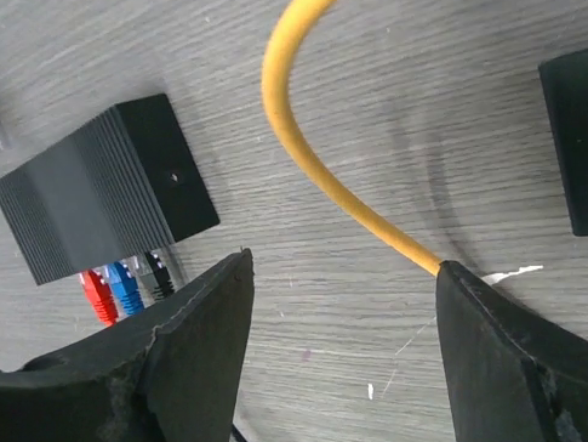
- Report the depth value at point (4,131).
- About 346 mm
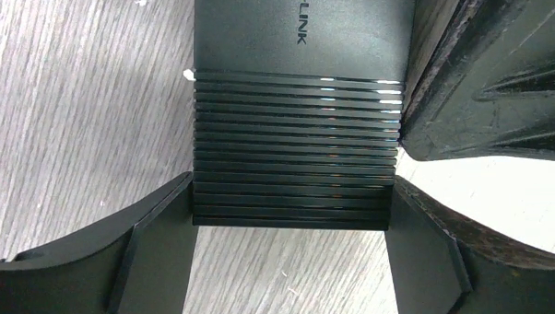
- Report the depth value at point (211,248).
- About 169 mm
